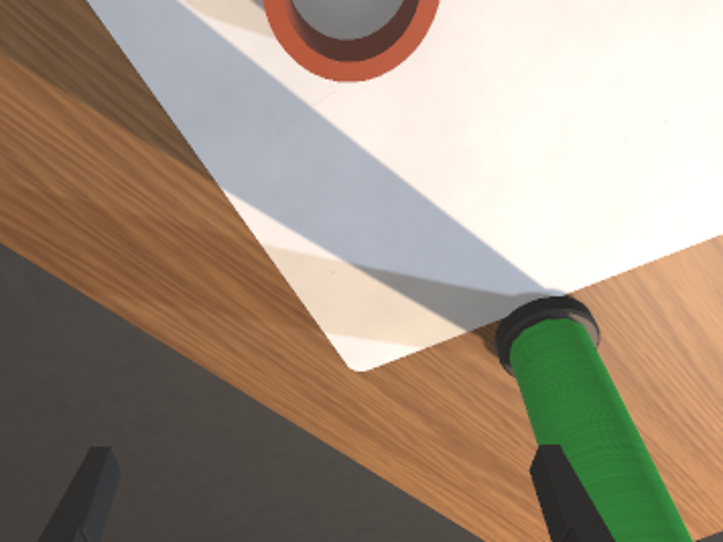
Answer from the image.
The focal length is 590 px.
[INFO] the point at <167, 220> sideways correction (centimetres): left: 12
[INFO] range to the roll of tape seen at <362, 49> from gripper tips (centimetres): 30
[INFO] remaining stroke from the jaw tips to the point at <167, 220> (centimetres): 33
